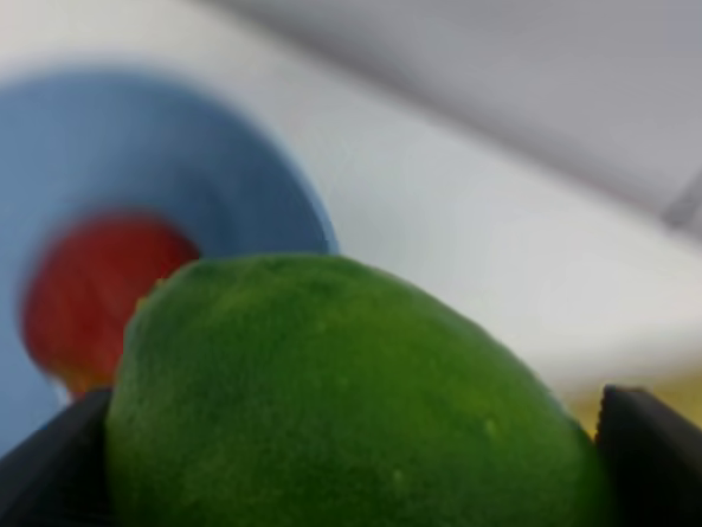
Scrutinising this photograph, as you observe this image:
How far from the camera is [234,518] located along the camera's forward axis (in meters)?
0.078

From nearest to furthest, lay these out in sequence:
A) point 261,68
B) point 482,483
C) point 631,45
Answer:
point 482,483 < point 631,45 < point 261,68

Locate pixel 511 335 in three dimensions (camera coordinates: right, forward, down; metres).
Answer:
(0.064, 0.284, 0.029)

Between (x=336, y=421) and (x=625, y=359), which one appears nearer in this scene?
(x=336, y=421)

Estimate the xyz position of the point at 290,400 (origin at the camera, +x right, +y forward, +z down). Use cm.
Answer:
(-0.7, 8.4, 1.6)

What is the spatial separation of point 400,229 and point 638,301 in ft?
0.324

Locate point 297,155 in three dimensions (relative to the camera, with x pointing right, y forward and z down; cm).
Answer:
(-2.5, 32.8, -5.0)

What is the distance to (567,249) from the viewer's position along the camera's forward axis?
0.960ft

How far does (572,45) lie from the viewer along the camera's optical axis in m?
0.286

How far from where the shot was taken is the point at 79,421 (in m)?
0.101

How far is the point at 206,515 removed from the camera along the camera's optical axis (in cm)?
8.0

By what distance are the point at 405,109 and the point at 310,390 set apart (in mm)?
261

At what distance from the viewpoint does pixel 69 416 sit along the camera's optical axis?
0.336ft

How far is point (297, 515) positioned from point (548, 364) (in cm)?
21.8

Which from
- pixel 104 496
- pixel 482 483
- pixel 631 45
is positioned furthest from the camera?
pixel 631 45

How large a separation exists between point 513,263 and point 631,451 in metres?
0.188

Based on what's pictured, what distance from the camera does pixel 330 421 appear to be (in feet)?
0.269

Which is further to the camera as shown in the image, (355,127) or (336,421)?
(355,127)

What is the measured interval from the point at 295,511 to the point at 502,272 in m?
0.227

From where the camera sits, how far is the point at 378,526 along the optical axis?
77mm

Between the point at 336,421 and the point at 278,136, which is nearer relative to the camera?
the point at 336,421

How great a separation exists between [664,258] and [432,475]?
23.9 cm

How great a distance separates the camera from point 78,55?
363 mm
